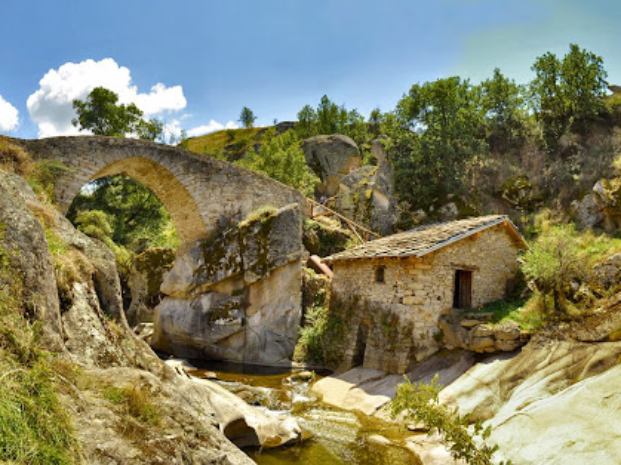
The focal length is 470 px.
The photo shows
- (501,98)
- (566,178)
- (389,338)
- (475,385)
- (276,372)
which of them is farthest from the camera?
(501,98)

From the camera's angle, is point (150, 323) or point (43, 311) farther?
point (150, 323)

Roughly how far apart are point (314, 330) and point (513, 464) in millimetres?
9213

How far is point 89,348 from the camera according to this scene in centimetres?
559

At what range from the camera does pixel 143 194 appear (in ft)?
89.5

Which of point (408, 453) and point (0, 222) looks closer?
point (0, 222)

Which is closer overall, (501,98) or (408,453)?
(408,453)

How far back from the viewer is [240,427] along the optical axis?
289 inches

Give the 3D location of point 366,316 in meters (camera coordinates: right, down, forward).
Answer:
(1.59, 2.35, 13.07)

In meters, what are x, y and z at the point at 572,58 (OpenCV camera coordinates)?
(12.18, -8.08, 21.43)

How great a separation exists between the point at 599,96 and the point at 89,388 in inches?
984

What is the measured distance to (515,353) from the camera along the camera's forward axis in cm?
968

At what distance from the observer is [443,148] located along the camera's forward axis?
21.3 meters

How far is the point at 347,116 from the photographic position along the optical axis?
46.6 metres

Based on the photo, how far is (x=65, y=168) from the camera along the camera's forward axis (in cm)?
1430

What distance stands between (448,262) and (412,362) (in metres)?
2.70

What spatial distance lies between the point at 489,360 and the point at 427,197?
12546 millimetres

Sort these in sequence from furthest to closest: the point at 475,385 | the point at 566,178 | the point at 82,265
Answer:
1. the point at 566,178
2. the point at 475,385
3. the point at 82,265

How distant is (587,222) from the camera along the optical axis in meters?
16.7

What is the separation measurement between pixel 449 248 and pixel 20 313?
32.9 ft

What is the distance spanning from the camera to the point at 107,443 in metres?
3.52

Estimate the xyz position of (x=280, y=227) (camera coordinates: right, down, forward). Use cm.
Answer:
(-105, -19, 1669)

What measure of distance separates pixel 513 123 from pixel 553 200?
231 inches
